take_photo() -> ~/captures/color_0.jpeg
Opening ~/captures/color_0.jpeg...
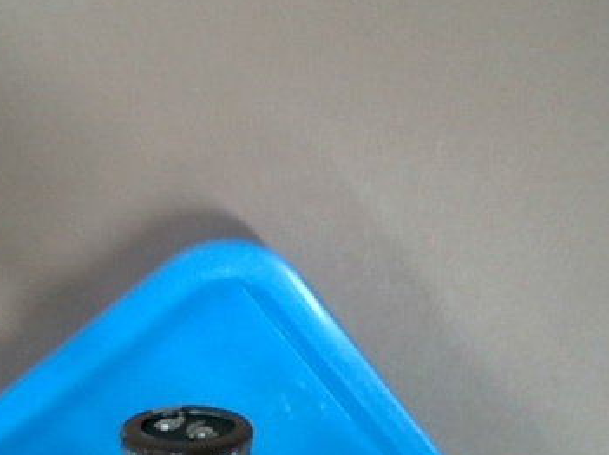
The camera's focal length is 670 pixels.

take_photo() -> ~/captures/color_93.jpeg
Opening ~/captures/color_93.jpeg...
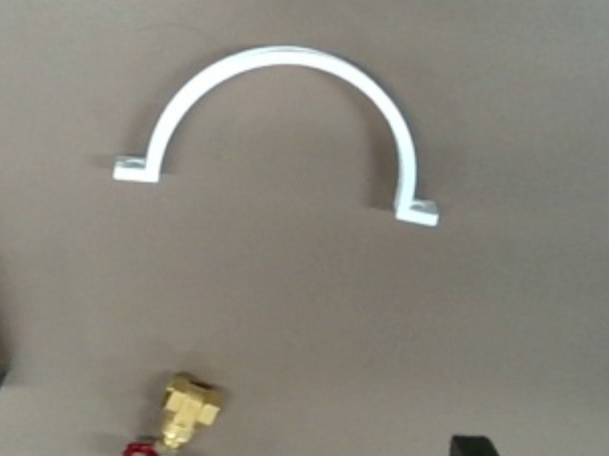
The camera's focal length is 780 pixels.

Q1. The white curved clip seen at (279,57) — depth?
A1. 0.44 m

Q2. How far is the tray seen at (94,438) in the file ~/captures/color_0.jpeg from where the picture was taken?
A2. 0.30 m

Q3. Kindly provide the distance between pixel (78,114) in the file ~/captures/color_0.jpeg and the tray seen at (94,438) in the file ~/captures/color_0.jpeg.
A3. 0.15 m

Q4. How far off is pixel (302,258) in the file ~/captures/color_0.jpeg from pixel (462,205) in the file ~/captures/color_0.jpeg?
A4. 0.07 m

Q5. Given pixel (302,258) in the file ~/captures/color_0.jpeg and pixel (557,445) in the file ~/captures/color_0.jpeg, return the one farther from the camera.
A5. Pixel (557,445) in the file ~/captures/color_0.jpeg

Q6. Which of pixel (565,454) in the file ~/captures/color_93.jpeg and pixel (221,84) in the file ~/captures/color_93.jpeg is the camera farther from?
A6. Pixel (565,454) in the file ~/captures/color_93.jpeg

